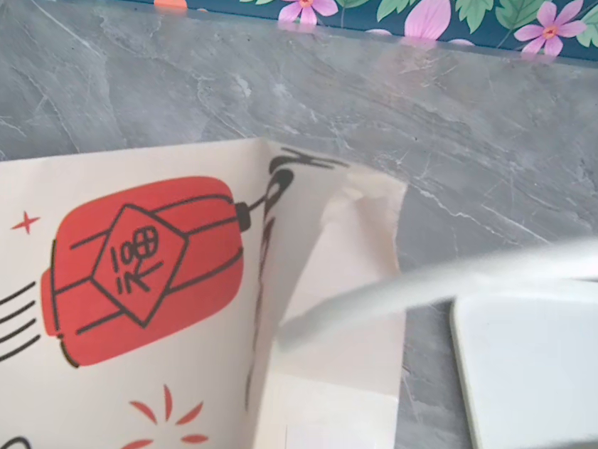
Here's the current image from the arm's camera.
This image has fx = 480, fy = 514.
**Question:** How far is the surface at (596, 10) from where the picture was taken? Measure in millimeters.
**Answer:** Approximately 518 millimeters.

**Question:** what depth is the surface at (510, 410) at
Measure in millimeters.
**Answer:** It's roughly 296 millimeters from the lens.

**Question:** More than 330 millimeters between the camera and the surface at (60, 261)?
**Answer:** No

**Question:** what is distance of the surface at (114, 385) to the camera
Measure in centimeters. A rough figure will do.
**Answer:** Looks like 15 centimeters.

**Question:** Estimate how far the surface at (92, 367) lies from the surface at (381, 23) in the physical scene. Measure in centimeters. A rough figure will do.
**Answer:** About 45 centimeters apart.

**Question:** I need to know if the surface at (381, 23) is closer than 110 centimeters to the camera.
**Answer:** Yes

